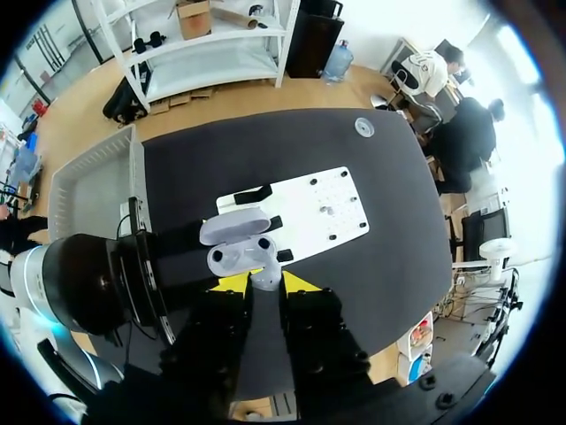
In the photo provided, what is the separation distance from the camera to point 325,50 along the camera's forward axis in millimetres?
1108

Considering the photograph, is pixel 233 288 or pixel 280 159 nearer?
pixel 233 288

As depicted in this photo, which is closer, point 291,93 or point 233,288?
point 233,288

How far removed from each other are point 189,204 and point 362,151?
0.429 meters

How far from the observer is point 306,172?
0.395 meters

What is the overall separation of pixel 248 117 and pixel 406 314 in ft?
2.190

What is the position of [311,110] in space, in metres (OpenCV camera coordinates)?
(0.105, -0.256, 0.442)

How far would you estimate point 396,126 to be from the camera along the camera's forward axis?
486 millimetres

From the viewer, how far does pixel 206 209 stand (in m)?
0.351

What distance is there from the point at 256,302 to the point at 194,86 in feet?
4.848

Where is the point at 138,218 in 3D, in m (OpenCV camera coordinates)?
(-0.118, 0.010, 0.135)

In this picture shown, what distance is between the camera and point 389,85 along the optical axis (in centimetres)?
164.6

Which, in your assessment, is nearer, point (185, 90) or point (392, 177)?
point (392, 177)

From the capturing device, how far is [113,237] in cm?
30.7

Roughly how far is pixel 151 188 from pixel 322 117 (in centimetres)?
44.9

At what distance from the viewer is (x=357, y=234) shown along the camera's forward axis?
37.2 centimetres

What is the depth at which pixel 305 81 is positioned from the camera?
4.711ft

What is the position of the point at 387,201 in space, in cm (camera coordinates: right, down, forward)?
(29.2, -1.3, 40.9)

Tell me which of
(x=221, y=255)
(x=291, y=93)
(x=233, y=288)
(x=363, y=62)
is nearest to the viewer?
(x=233, y=288)

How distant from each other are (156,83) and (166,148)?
1.358 metres

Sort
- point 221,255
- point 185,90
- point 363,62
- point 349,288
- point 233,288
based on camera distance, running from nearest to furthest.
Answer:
point 233,288, point 221,255, point 349,288, point 185,90, point 363,62

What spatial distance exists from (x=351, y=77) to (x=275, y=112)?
1.843 m

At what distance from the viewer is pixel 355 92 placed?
1.486m
